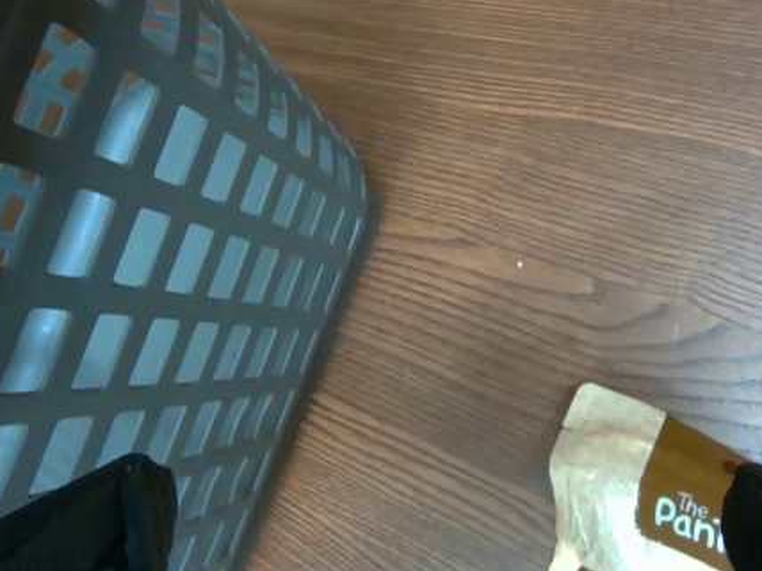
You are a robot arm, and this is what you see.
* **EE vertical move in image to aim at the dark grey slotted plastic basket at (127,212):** up
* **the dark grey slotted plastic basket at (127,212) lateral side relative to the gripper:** left
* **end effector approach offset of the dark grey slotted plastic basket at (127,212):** 97 mm
